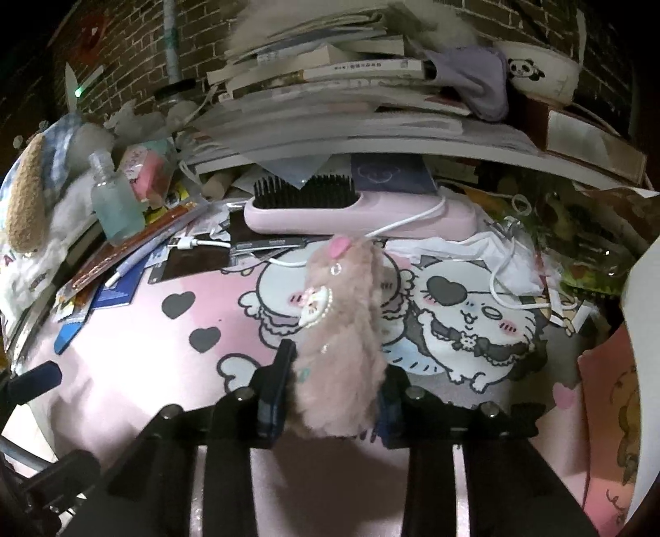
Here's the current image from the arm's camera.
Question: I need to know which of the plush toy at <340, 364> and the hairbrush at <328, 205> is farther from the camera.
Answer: the hairbrush

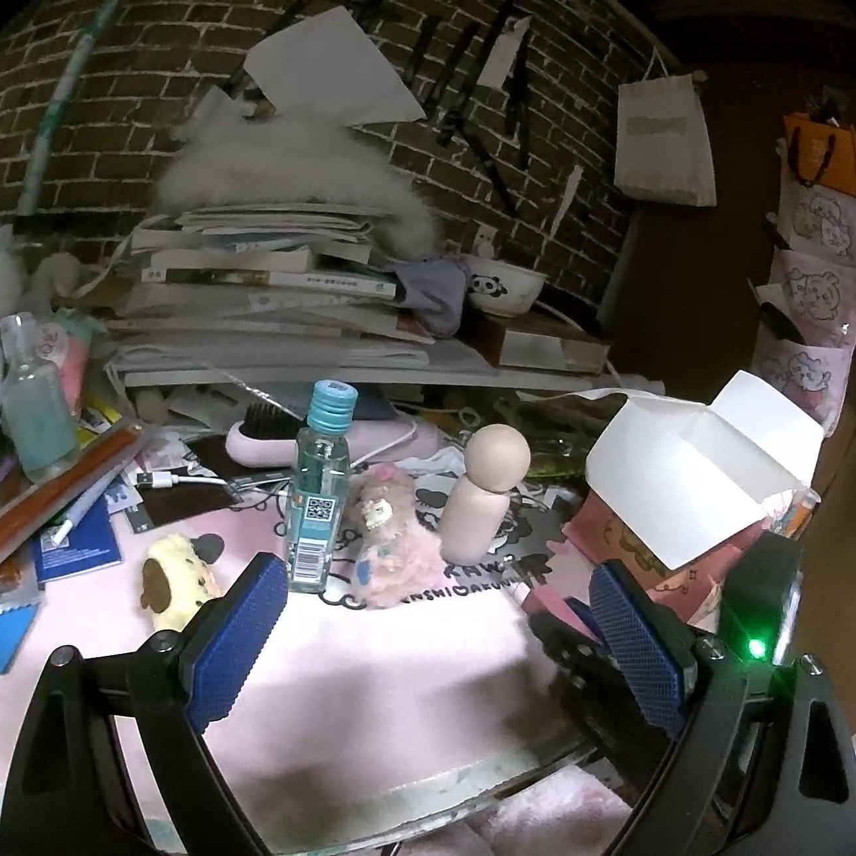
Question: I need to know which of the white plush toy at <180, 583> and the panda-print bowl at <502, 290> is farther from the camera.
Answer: the panda-print bowl

